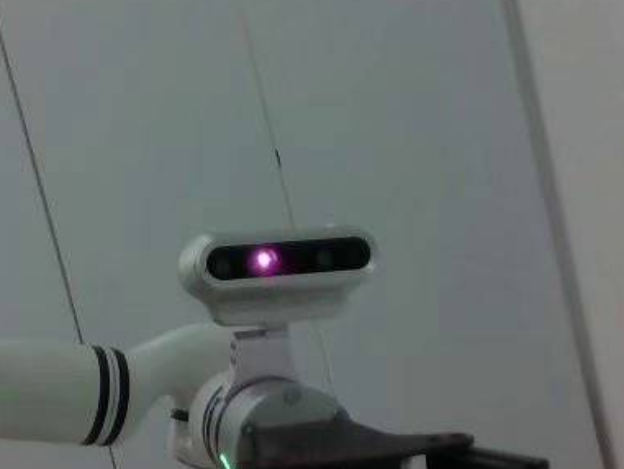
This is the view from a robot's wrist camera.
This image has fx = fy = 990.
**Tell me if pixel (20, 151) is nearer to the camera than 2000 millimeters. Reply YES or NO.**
YES

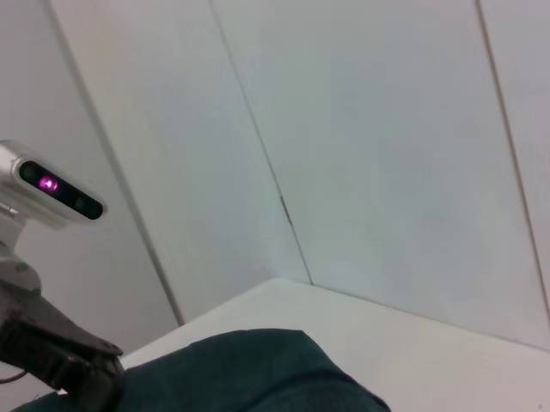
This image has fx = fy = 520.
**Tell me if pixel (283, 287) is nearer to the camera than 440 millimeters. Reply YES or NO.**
NO

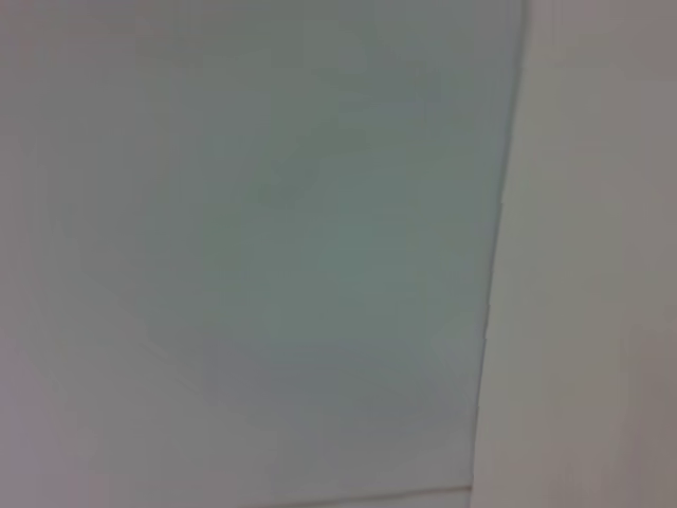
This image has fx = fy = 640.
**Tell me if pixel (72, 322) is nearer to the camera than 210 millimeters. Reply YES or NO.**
NO

